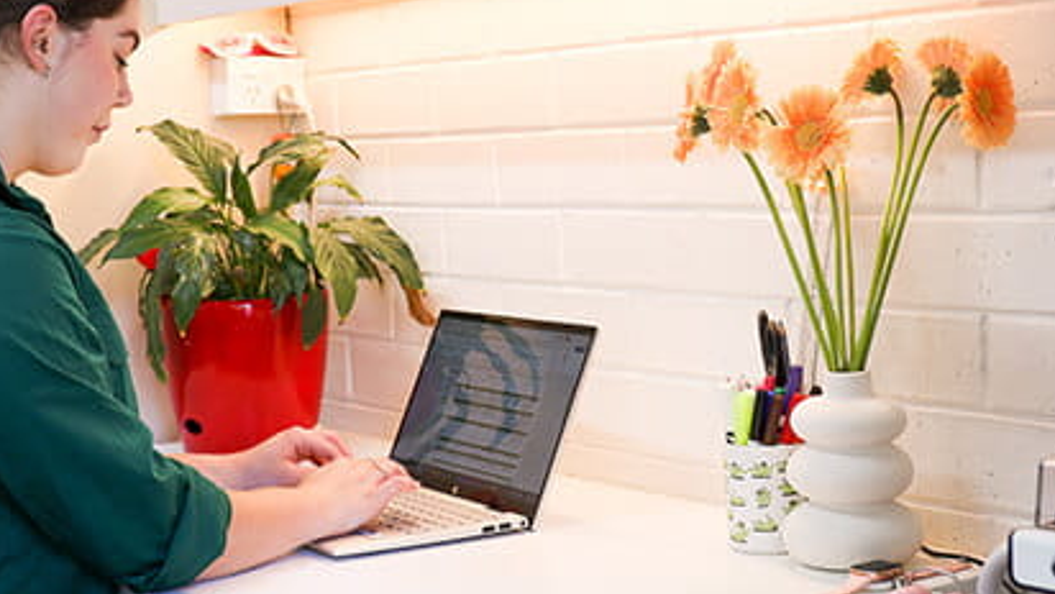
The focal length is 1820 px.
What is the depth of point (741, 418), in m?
1.84
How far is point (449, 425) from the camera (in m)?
2.07
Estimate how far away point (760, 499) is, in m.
1.81
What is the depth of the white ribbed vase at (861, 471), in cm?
170.1
